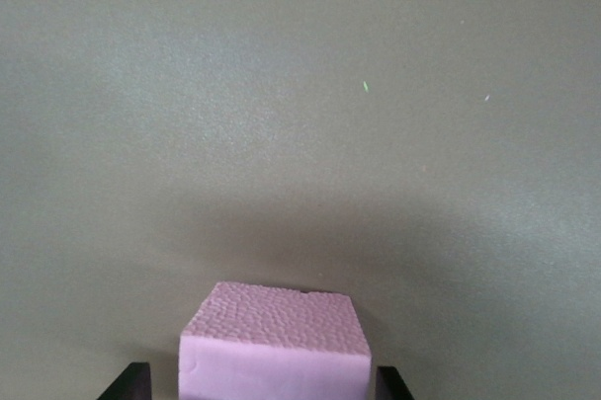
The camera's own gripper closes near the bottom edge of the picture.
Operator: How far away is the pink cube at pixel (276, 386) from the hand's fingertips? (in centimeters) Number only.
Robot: 4.5
